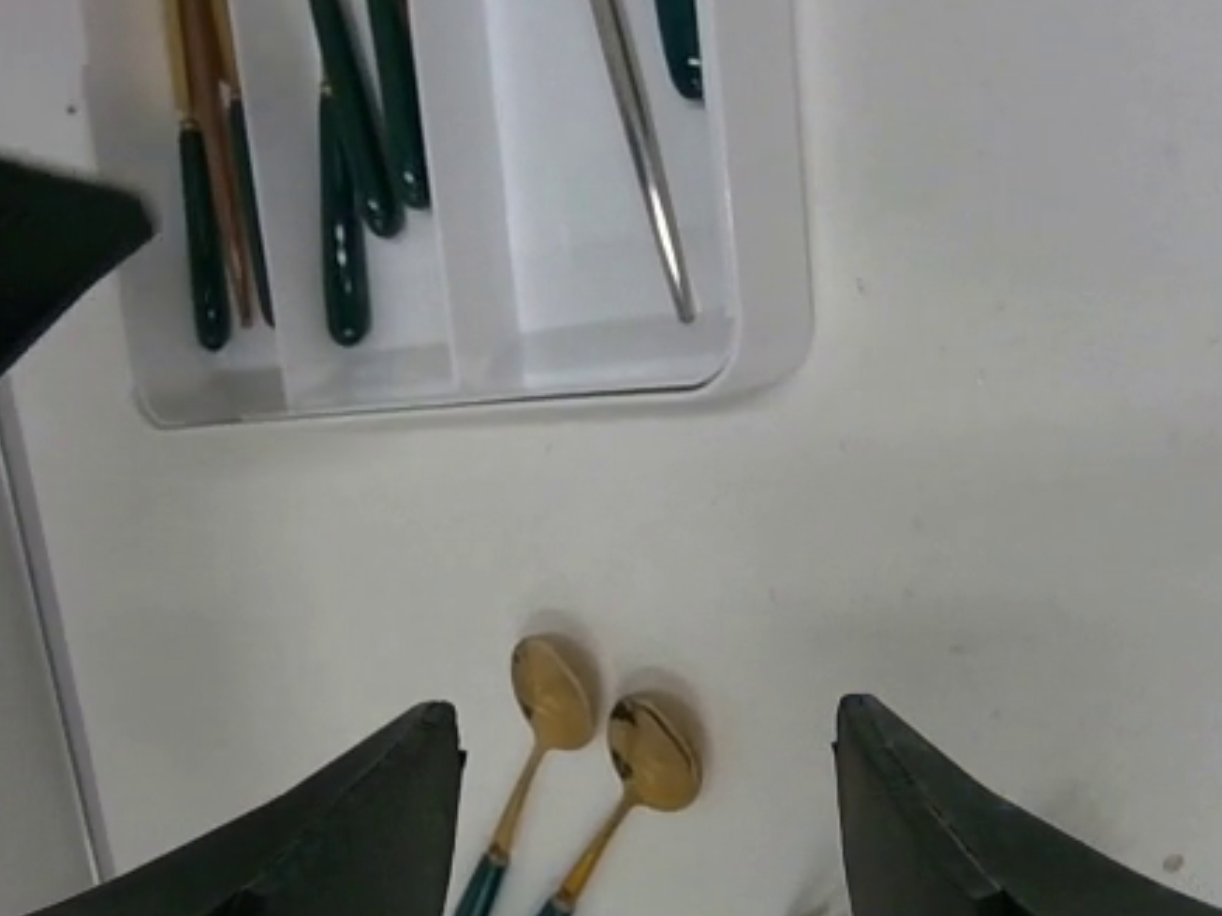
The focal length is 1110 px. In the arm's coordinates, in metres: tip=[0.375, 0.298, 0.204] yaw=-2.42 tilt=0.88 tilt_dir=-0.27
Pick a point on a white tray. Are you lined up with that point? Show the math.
White tray: pixel (521, 290)
Where the gripper would land if lowered vertically: (1030, 550)
Gap right in the image ≈ -0.163 m
Gap up in the image ≈ 0.075 m
Image right, in the arm's axes = (cos(yaw), sin(yaw)) = (cos(-2.42), sin(-2.42)) = (-0.751, -0.661)
Image up, in the arm's axes = (-sin(yaw), cos(yaw)) = (0.661, -0.751)
Move = gap right × image right + gap up × image up = -0.163 × (-0.751, -0.661) + 0.075 × (0.661, -0.751) = (0.172, 0.051) m
New position = tip + move = (0.375, 0.298) + (0.172, 0.051) = (0.547, 0.349) m
Distance to move = √(0.172² + 0.051²) = 0.179 m
Lined up (within 0.02 m)? 0.179 ≥ 0.02, so no
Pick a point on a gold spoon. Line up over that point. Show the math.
Gold spoon: pixel (552, 670)
Where the gripper would land if lowered vertically: (1030, 550)
Gap right in the image ≈ -0.153 m
Gap up in the image ≈ -0.049 m
Image right, in the arm's axes = (cos(yaw), sin(yaw)) = (cos(-2.42), sin(-2.42)) = (-0.751, -0.661)
Image up, in the arm's axes = (-sin(yaw), cos(yaw)) = (0.661, -0.751)
Move = gap right × image right + gap up × image up = -0.153 × (-0.751, -0.661) + (-0.049) × (0.661, -0.751) = (0.083, 0.138) m
New position = tip + move = (0.375, 0.298) + (0.083, 0.138) = (0.458, 0.436) m
Distance to move = √(0.083² + 0.138²) = 0.161 m
Lined up before the move (within 0.02 m)? 0.161 ≥ 0.02, so no
